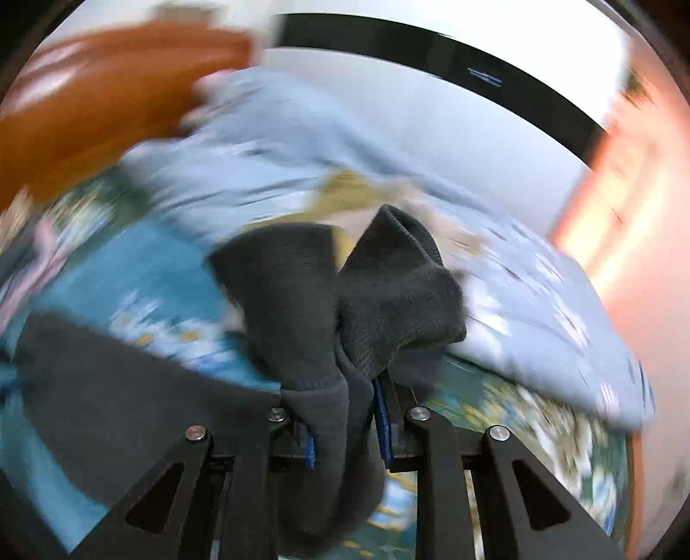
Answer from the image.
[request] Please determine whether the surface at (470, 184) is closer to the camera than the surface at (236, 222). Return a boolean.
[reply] false
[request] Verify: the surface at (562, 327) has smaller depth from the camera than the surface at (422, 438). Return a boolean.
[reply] false
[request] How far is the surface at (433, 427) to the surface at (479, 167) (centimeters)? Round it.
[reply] 137 centimetres
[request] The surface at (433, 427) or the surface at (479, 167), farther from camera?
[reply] the surface at (479, 167)
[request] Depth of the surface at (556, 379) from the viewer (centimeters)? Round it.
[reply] 37 centimetres
